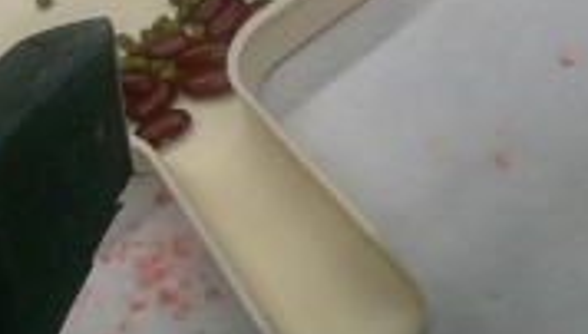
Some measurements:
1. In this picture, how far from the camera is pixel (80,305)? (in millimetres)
163 mm
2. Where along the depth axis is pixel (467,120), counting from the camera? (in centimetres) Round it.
16 cm
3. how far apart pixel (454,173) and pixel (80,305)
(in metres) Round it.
0.09 m
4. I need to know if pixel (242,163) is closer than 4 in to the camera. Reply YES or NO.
NO
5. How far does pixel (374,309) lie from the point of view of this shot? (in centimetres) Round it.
14 cm
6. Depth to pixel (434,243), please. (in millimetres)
147 mm
